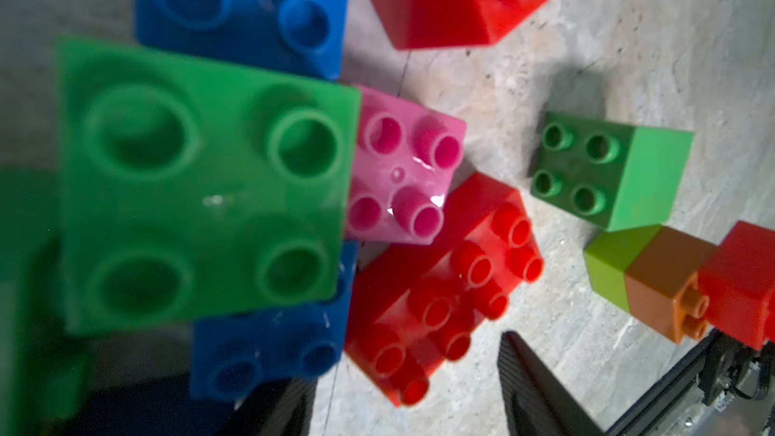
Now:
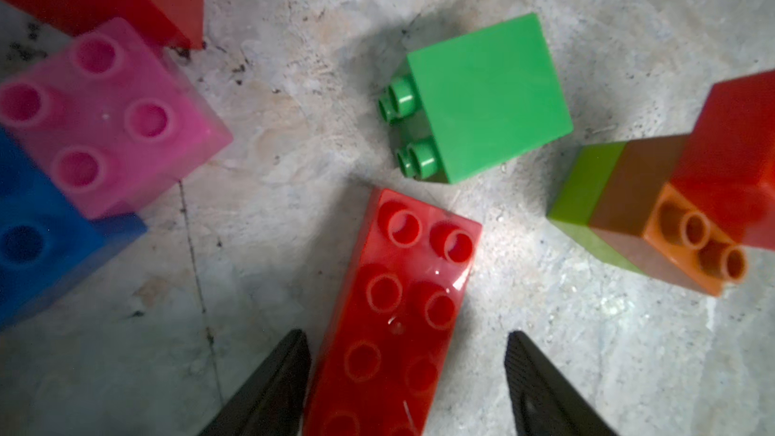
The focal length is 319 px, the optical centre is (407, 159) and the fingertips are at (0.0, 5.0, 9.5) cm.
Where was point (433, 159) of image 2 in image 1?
[602, 207]
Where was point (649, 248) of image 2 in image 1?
[666, 306]
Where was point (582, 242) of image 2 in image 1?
[593, 275]
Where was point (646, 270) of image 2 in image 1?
[633, 311]
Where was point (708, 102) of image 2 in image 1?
[733, 230]
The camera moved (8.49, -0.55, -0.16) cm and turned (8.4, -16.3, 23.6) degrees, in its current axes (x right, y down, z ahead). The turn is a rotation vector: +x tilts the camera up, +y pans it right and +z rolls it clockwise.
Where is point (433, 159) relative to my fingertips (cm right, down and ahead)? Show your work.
In image 1: (602, 207)
Lens distortion: small
With the camera's turn undone = (602, 207) rotated by (-8.4, 16.3, -23.6) degrees = (776, 145)
Parallax in x = 776 − 433 = 343 px
Pixels from centre = 776 − 407 = 369 px
Depth = (focal length × move right − pixels from centre × move ahead) / parallax = (319 × 8.49 − 369 × (-0.16)) / 343 = (2708.31 − (-59.04)) / 343 = 2767.35 / 343 = 8.1 cm
Right of the camera = (x − centre x) × depth / focal length = (433 − 407) × 8.1 / 319 = 0.7 cm
Down from the camera = (y − centre y) × depth / focal length = (159 − 159) × 8.1 / 319 = 0.0 cm
From the fingertips = (right, down, depth) − fingertips = (0.7, 0.0, 8.1) − (0.0, 5.0, 9.5) = (0.7, -5.0, -1.4) cm
Between the fingers? no
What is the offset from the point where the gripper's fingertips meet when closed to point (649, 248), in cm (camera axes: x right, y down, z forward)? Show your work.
In image 1: (666, 306)
Lens distortion: small
With the camera's turn undone = (666, 306) rotated by (-8.4, 16.3, -23.6) degrees = (978, 238)
Parallax in x = 978 − 649 = 329 px
Pixels from centre = 978 − 407 = 571 px
Depth = (focal length × move right − pixels from centre × move ahead) / parallax = (319 × 8.49 − 571 × (-0.16)) / 329 = (2708.31 − (-91.36)) / 329 = 2799.67 / 329 = 8.5 cm
Right of the camera ≈ 6.5 cm
Down from the camera ≈ 2.2 cm
From the fingertips = (right, down, depth) − fingertips = (6.5, 2.2, 8.5) − (0.0, 5.0, 9.5) = (6.5, -2.8, -1.0) cm
Between the fingers? no
